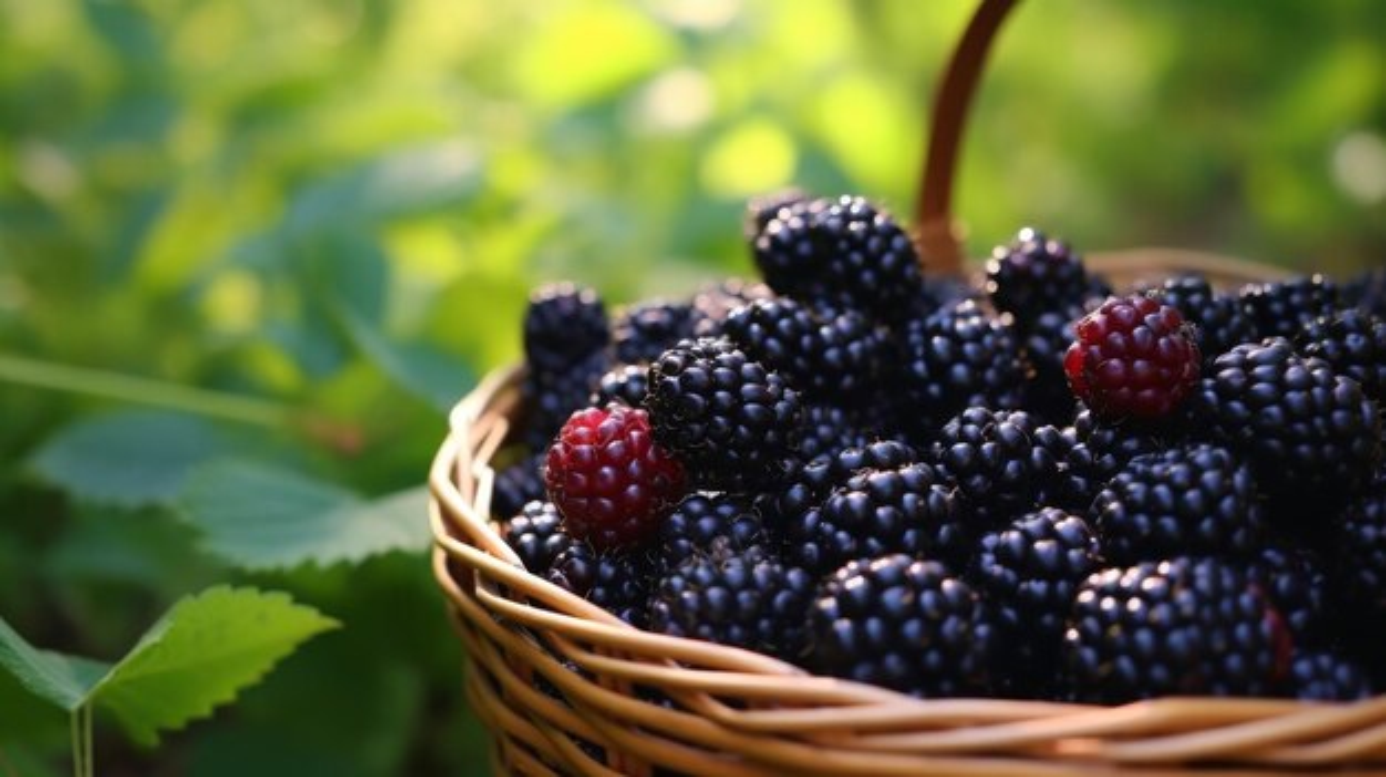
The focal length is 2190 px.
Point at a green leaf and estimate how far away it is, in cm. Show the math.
Pixel: (297, 516)
Endpoints: (182, 505), (426, 530)
Size in pixels = sqrt((426 - 182)^2 + (530 - 505)^2) = 245 px
Real size: about 4.3 cm
Distance = focal length * real size / size in pixels = 2190 * 4.3 / 245 = 38.4 cm
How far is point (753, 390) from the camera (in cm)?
32.4
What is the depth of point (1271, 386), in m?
0.310
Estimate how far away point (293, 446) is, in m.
0.467
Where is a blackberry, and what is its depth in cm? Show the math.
Pixel: (1172, 634)
Endpoints: (1063, 638), (1285, 632)
Size in pixels = sqrt((1285 - 1063)^2 + (638 - 632)^2) = 222 px
Real size: about 2.9 cm
Distance = focal length * real size / size in pixels = 2190 * 2.9 / 222 = 28.6 cm
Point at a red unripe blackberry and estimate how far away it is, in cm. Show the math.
Pixel: (612, 477)
Endpoints: (581, 410), (638, 539)
Size in pixels = sqrt((638 - 581)^2 + (539 - 410)^2) = 141 px
Real size: about 2.1 cm
Distance = focal length * real size / size in pixels = 2190 * 2.1 / 141 = 32.6 cm
